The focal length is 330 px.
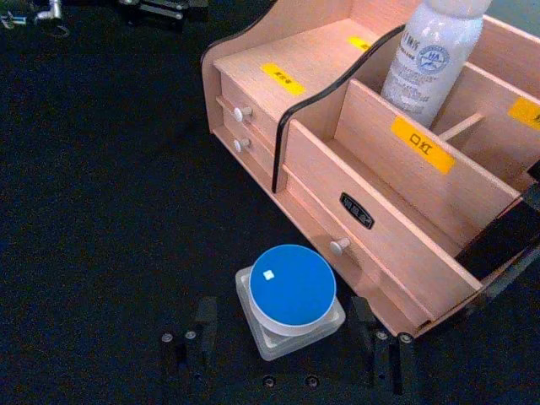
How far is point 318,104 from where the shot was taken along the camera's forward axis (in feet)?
0.822

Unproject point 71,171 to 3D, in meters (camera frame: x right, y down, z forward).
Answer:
(-0.188, -0.030, 0.315)

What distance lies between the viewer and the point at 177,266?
26.5 cm

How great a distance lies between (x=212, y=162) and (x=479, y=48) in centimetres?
25.3

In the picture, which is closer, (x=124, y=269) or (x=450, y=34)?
(x=450, y=34)

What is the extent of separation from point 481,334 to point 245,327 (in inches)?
6.90

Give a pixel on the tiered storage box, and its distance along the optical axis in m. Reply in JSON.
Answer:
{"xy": [396, 254], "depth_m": 0.209}

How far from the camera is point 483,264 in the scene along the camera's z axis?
201mm

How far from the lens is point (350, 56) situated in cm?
31.4

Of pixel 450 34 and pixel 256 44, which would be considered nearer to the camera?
pixel 450 34

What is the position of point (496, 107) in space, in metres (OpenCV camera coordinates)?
(0.160, -0.067, 0.231)

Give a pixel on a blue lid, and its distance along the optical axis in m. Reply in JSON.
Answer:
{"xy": [293, 294], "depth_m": 0.200}

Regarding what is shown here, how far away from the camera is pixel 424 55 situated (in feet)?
0.676

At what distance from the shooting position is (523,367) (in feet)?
0.766

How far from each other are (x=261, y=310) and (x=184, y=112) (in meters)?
0.262

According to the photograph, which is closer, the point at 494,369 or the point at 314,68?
the point at 494,369

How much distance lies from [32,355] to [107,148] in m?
0.194

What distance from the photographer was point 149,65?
0.427 m

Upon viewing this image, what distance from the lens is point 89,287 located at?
0.823ft
